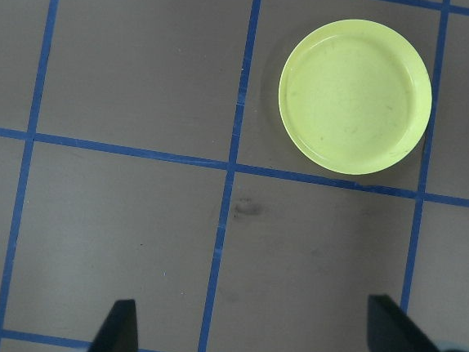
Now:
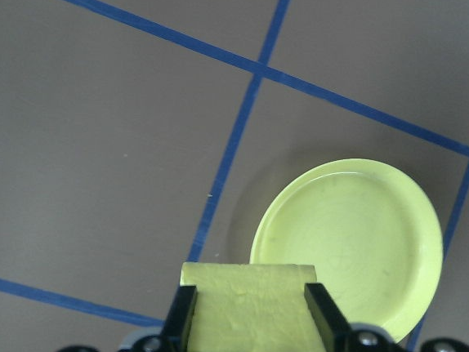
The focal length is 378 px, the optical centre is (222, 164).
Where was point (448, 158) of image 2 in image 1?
[423, 13]
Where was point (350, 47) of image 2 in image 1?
out of view
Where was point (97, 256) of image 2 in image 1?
[172, 122]
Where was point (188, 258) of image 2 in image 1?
[235, 115]
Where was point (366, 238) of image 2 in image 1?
[367, 84]
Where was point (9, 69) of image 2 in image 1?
[97, 7]
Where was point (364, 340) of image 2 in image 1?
on the gripper
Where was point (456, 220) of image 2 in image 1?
[441, 60]
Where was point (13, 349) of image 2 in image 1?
[126, 193]
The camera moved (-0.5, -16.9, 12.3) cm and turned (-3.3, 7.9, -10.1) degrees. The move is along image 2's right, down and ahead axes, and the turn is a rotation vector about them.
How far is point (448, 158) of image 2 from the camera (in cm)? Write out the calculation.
In image 1: (423, 13)
Lens distortion: small
Without the rotation = (423, 13) rotated by (3.3, -7.9, 10.1) degrees = (388, 30)
Shift in y = 30 - 158 = -128 px
Pixels from centre = 30 - 164 = -134 px
Depth = (focal length × move down - pixels from centre × move ahead) / shift = (378 × (-16.9) - (-134) × 12.3) / (-128) = (-6388.2 - (-1648.2)) / (-128) = -4740 / (-128) = 37.0 cm
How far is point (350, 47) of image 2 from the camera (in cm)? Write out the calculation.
In image 1: out of view, so can't triangulate
Estimated depth ≈ 34.5 cm
